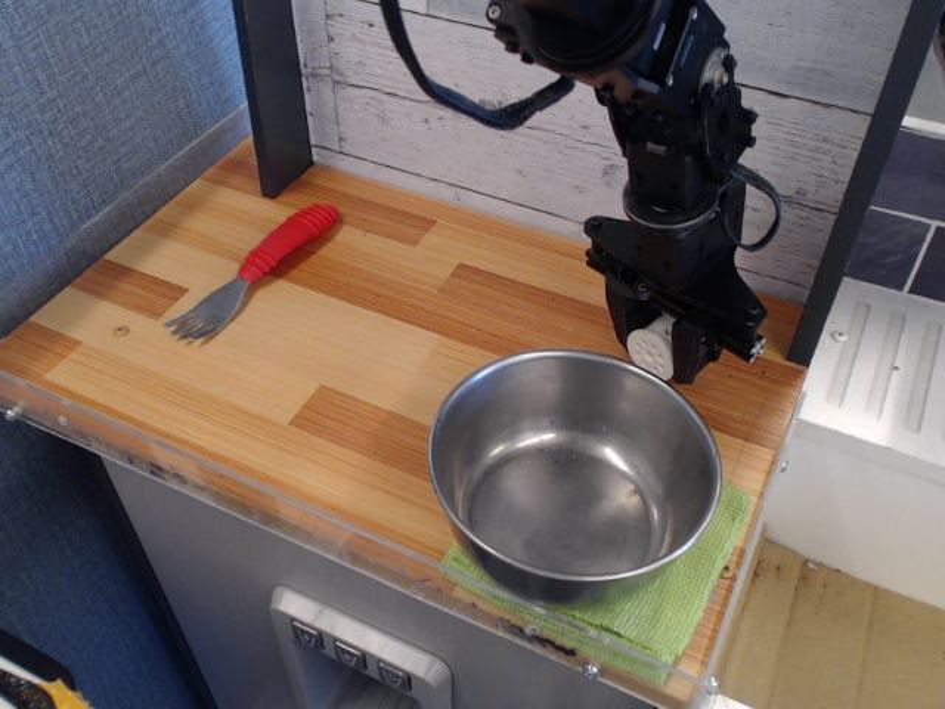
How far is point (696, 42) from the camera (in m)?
0.303
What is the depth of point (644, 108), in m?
0.331
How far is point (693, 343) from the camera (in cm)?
41.6
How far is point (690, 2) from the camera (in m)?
0.294
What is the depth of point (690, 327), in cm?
41.2
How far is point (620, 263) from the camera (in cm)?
43.8
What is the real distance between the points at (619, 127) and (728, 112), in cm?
4.4
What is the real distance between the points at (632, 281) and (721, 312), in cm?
5.6
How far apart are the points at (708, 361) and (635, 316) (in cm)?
4.2
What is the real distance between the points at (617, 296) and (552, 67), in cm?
18.4
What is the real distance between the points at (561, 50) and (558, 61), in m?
0.011
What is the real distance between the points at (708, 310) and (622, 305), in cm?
4.8
